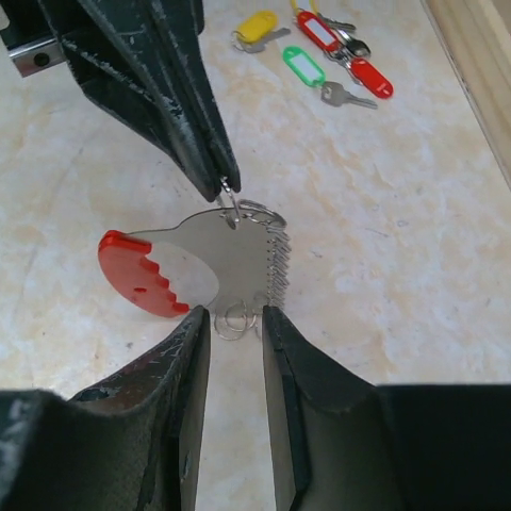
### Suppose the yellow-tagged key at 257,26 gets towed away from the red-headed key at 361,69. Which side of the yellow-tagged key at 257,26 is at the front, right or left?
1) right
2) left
2

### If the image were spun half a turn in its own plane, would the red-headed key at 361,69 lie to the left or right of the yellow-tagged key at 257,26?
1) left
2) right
1

